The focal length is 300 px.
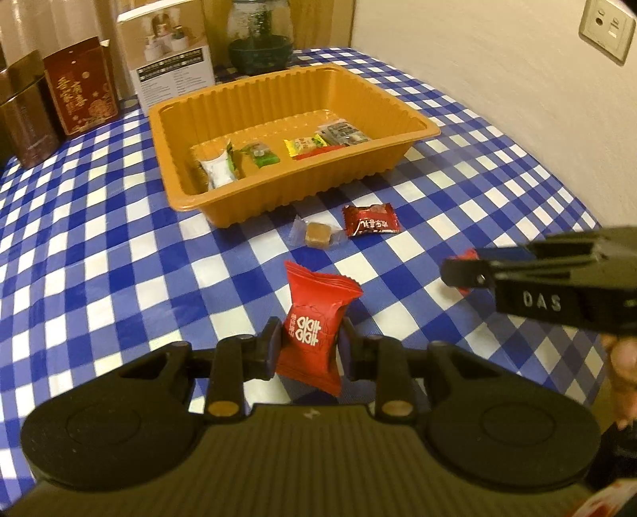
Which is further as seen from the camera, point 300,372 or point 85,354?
point 85,354

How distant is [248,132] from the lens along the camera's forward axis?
0.363 meters

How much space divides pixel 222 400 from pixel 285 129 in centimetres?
36.5

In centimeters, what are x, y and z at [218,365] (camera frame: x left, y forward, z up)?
(2.7, 7.9, -3.4)

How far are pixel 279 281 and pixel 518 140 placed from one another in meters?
0.476

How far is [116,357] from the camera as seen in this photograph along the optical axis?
18.5 centimetres

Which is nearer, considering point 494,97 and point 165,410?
point 165,410

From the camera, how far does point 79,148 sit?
353 mm

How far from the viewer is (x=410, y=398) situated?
64mm

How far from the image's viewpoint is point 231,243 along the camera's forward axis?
0.259 m

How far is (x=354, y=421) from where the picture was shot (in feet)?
0.185

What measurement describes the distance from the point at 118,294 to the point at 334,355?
19.6 cm

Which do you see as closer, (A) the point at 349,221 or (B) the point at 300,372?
(B) the point at 300,372

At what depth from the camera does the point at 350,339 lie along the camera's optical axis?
114mm

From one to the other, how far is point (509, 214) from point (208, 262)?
334mm

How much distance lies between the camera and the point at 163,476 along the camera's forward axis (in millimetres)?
36

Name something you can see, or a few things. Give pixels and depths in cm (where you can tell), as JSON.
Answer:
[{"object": "blue-checked tablecloth", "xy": [100, 239], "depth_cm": 25.2}, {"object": "ribbed orange plastic tray", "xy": [223, 100], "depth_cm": 33.0}, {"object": "dark red sachet", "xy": [372, 219], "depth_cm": 26.4}, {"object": "clear-wrapped brown caramel", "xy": [317, 234]}, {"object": "bright red foil snack packet", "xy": [317, 324], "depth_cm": 14.2}]

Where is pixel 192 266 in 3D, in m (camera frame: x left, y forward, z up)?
(0.102, 0.242, -0.013)
